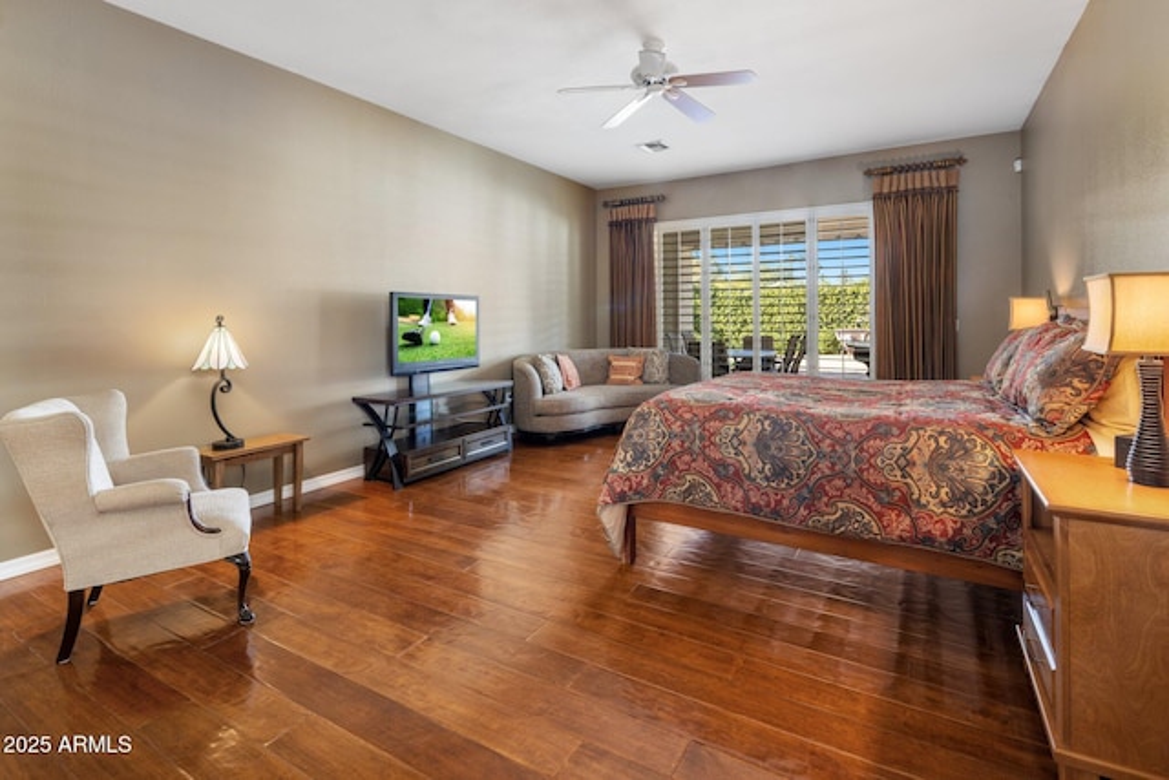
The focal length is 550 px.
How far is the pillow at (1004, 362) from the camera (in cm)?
315.9
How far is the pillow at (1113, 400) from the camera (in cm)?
188.1
